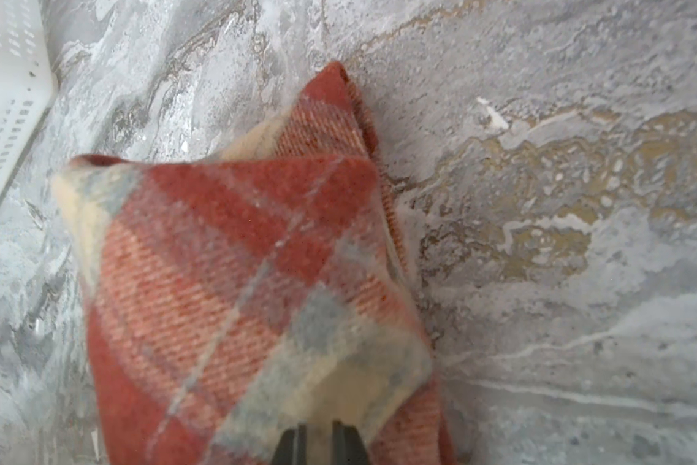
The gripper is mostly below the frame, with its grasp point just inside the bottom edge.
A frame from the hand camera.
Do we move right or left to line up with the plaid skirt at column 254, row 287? left
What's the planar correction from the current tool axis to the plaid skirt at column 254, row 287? left: 0.8 inches; up: 1.0 inches
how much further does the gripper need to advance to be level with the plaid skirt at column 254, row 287 1.0 inches
